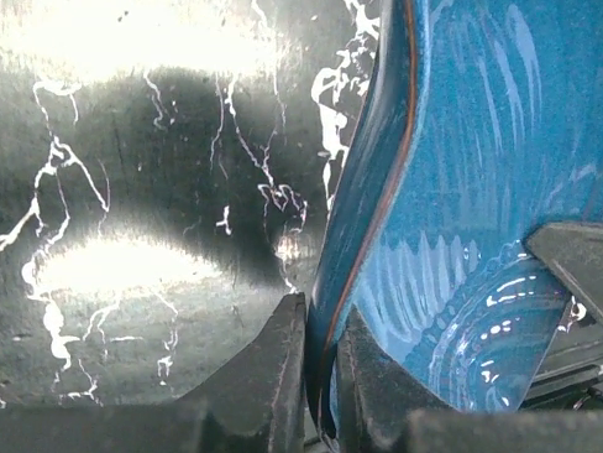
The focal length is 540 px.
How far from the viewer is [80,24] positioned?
25.7 cm

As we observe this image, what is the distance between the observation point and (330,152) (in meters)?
0.326

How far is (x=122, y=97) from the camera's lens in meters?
0.270

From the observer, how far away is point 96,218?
0.274 meters

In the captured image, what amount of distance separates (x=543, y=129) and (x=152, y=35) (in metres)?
0.191

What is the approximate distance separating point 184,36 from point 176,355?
172 millimetres

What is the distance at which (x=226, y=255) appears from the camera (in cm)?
30.8

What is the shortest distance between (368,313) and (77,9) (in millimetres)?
201

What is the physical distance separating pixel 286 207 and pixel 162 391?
127 mm

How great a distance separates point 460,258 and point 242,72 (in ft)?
0.553

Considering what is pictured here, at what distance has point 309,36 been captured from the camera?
308 millimetres

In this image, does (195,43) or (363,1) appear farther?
(363,1)

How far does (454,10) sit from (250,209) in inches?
7.65

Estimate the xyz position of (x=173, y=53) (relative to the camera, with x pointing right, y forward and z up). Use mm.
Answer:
(-64, 277, 87)

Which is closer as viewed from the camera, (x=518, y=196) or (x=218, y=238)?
(x=518, y=196)

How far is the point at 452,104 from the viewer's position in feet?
0.482

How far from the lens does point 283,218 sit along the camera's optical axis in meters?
0.320

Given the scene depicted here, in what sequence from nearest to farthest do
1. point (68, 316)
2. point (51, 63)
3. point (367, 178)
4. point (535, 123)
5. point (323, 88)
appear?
point (367, 178) → point (535, 123) → point (51, 63) → point (68, 316) → point (323, 88)

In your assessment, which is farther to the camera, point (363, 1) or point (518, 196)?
point (363, 1)

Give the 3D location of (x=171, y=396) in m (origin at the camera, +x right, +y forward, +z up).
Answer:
(-0.075, 0.307, -0.098)

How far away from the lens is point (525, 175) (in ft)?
0.609

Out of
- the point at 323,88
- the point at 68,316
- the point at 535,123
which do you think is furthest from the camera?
the point at 323,88

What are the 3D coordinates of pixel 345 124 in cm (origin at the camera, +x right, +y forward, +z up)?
(2.7, 32.7, 6.2)
